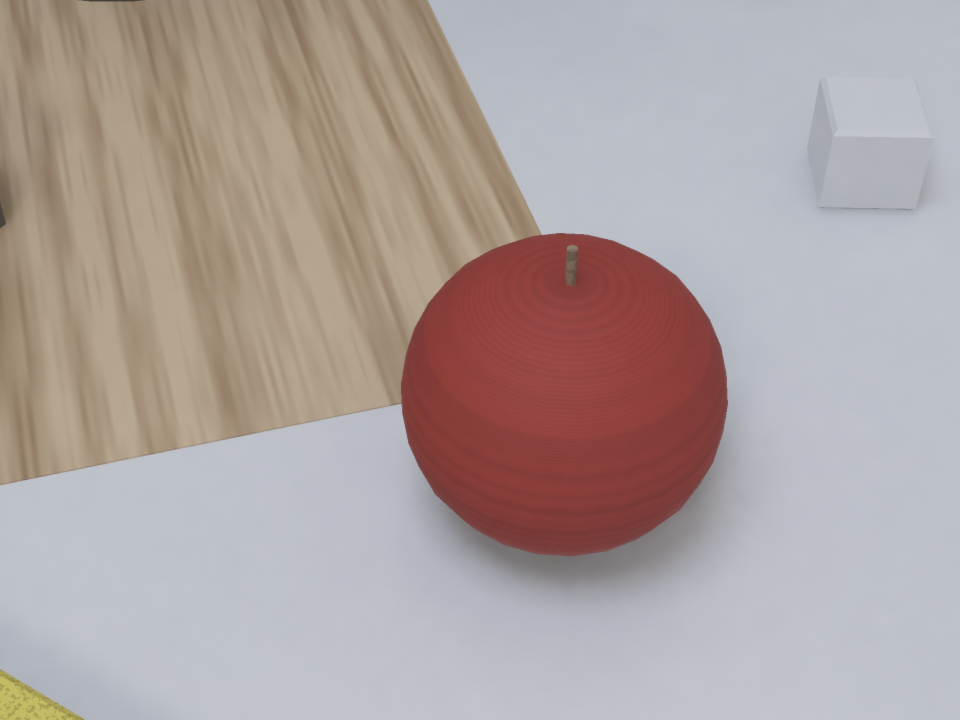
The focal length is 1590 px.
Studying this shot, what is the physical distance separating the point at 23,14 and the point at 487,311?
11.58 inches

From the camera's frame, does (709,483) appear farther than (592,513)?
Yes

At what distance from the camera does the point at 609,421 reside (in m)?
0.35

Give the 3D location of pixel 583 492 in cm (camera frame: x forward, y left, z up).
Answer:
(36.0, -2.3, -3.0)

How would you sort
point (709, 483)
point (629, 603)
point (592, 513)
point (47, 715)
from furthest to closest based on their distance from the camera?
point (709, 483) > point (629, 603) > point (592, 513) > point (47, 715)

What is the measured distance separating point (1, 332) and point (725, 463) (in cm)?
21.0

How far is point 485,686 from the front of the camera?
0.38 metres

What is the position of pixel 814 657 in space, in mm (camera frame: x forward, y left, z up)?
(383, -80, -72)

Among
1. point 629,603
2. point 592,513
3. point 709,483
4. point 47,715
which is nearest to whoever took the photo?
point 47,715

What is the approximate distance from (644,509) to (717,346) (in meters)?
0.04

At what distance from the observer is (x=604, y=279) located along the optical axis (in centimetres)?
36.9

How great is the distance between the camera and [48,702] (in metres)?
0.34

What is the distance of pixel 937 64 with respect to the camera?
0.56 m

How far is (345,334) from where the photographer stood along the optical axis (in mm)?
461

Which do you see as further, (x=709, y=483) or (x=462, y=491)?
(x=709, y=483)

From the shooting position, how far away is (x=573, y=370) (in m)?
0.35

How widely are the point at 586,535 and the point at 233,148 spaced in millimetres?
215

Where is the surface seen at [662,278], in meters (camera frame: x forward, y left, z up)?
(0.378, -0.043, 0.019)

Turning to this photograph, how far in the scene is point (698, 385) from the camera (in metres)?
0.37

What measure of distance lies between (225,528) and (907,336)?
203 mm

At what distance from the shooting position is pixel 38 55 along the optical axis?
0.56 metres

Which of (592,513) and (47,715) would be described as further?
(592,513)
